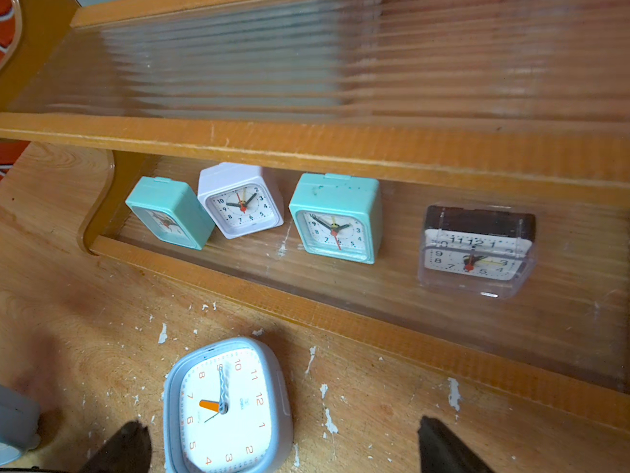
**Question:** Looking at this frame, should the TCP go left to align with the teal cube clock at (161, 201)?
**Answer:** Yep

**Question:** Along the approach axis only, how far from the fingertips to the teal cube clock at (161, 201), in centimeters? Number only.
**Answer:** 21.1

